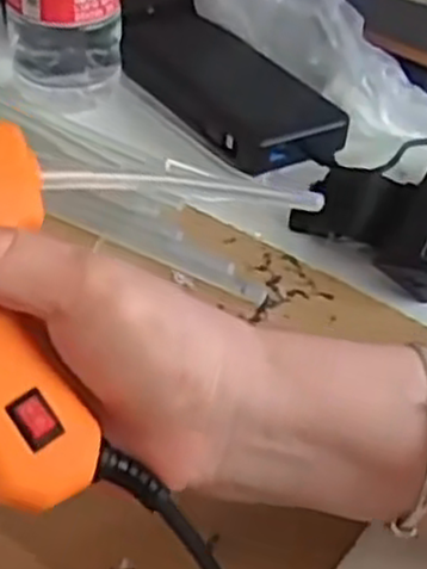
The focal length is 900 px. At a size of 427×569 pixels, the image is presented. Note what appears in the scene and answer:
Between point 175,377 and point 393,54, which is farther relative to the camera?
point 393,54

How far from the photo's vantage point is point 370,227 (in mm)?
443

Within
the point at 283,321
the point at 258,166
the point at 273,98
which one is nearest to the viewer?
the point at 283,321

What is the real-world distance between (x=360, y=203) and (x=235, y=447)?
20.4 cm

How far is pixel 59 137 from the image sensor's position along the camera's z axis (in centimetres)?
49.6

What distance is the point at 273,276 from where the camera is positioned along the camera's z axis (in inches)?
16.78

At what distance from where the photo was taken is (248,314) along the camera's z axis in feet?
1.342

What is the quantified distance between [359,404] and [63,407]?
0.296 feet

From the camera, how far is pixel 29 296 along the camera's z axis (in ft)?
0.800

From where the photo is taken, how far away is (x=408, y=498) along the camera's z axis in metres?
0.286

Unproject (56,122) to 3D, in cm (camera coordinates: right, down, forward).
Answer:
(-8.9, -9.3, 51.7)

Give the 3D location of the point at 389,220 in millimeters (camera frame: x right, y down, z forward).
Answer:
(87, -32, 440)

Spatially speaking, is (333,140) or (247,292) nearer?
(247,292)

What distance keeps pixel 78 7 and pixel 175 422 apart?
308 millimetres

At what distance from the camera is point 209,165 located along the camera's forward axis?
0.514 meters

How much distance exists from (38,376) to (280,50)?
0.348m

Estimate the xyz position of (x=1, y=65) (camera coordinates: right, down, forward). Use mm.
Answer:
(-134, -140, 576)

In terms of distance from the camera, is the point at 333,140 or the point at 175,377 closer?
the point at 175,377

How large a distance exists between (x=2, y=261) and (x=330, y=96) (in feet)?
1.075

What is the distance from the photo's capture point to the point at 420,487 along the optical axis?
0.285 meters

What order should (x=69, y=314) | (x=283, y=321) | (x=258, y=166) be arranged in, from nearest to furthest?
1. (x=69, y=314)
2. (x=283, y=321)
3. (x=258, y=166)

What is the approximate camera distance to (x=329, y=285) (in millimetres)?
424

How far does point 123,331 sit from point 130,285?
0.042 feet
